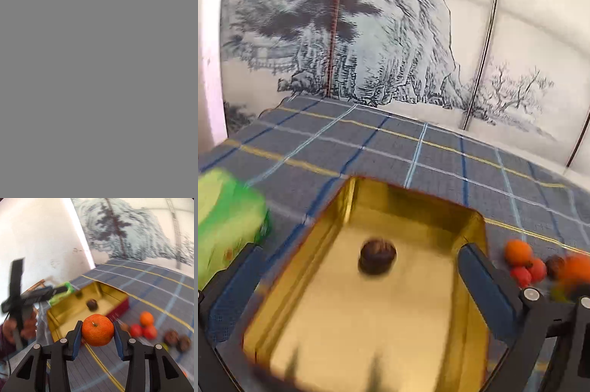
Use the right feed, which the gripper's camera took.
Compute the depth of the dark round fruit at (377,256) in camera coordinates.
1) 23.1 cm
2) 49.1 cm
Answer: 1
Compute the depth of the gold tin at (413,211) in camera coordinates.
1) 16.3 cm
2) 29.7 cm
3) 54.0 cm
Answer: 2
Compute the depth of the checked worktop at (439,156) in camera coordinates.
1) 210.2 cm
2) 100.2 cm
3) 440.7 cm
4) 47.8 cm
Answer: 4
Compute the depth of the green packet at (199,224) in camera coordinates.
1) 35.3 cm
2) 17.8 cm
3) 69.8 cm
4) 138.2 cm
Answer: 2
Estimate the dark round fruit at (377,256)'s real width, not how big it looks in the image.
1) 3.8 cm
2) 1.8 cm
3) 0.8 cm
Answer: 1
